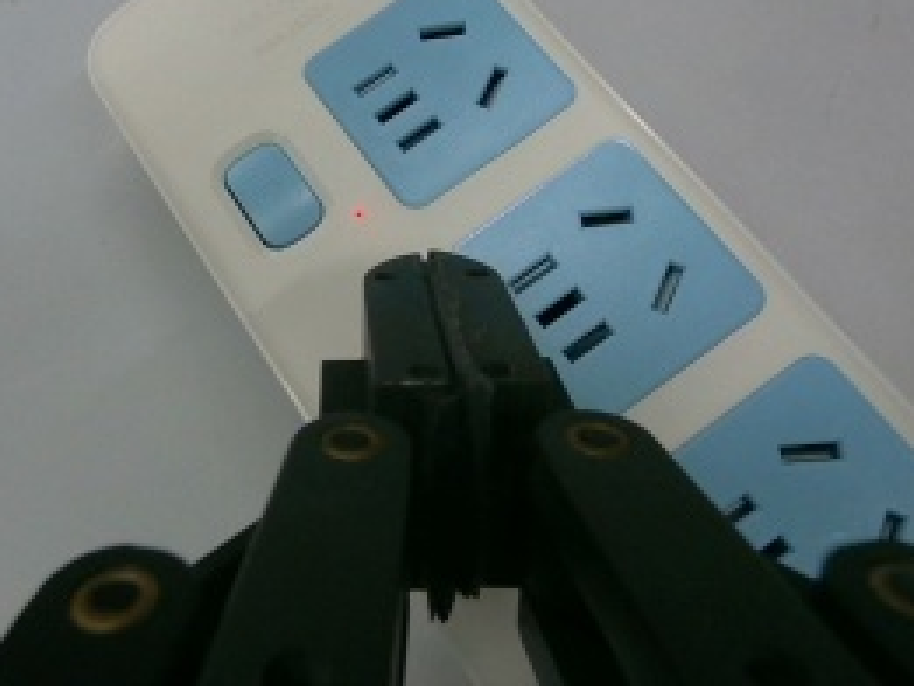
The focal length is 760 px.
Where along the depth axis is the blue switch, counting from the camera?
Answer: 125 mm.
Guess how far the small red indicator light is from the lens.
Answer: 122 mm.
I'm curious how wide the blue switch is.
Answer: 12 mm.
